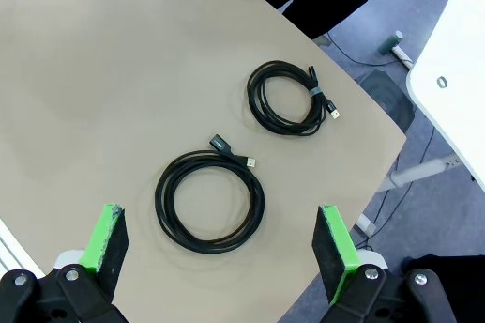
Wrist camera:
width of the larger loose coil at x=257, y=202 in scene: 15.3 cm
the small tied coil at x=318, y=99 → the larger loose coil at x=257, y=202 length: 20.6 cm
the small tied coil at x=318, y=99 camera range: 54.9 cm
